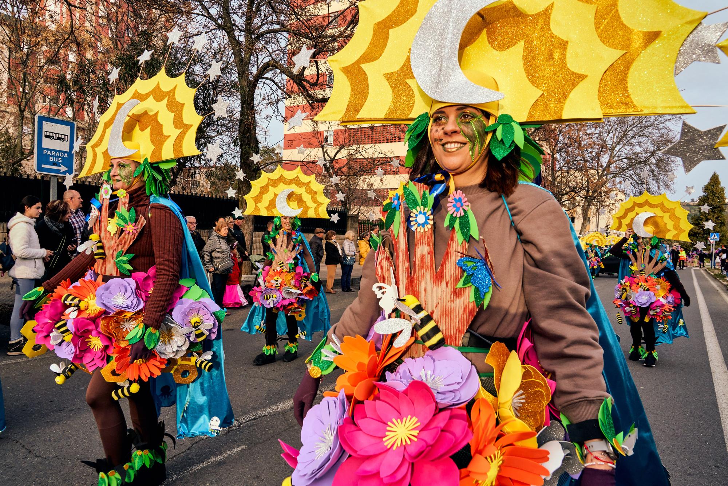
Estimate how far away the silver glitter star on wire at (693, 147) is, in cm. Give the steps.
Edges: (661, 152), (721, 152)
Real size ≈ 22.7 cm
Size in the image = 721 - 661 = 60 px
Focal length ≈ 490 px
Distance from the camera = focal length · real size / size in the image = 490 · 22.7 / 60 = 185.4 cm
